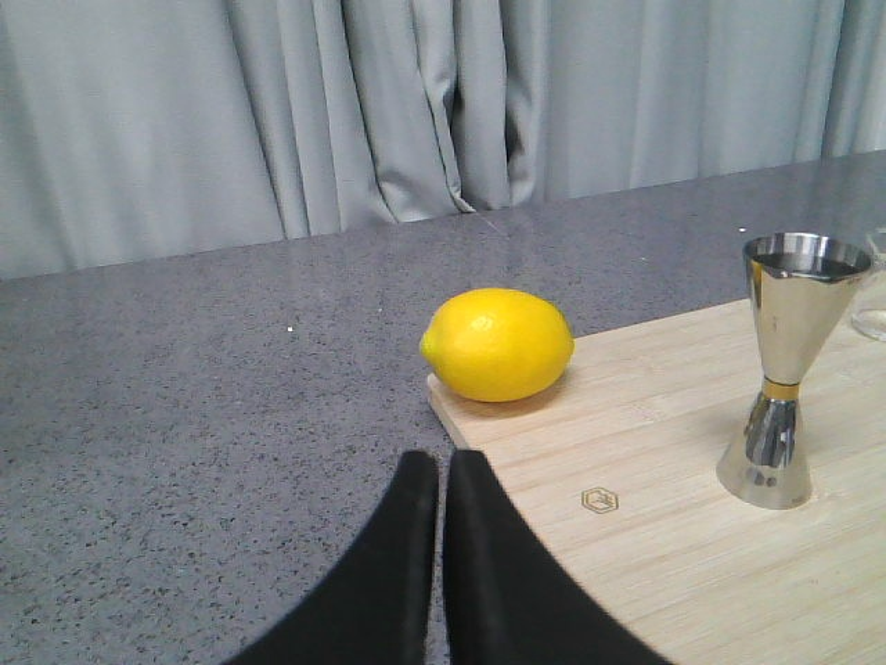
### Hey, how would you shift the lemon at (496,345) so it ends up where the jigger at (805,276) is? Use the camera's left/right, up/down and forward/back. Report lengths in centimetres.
11.0 centimeters to the right, 3.2 centimeters up and 9.2 centimeters back

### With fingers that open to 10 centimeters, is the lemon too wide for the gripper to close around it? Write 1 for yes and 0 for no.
0

